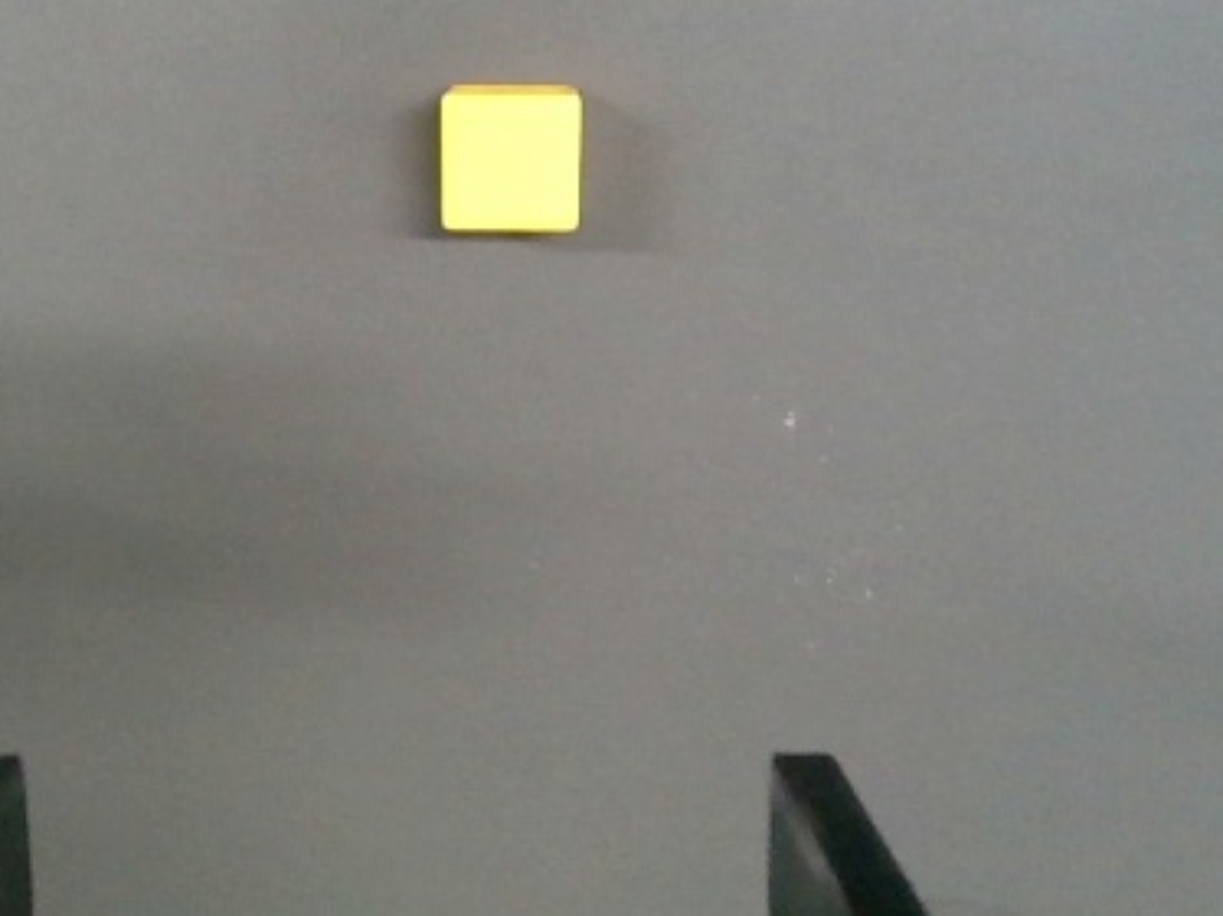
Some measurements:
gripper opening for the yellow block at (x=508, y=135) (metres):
0.05
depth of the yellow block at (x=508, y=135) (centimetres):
46
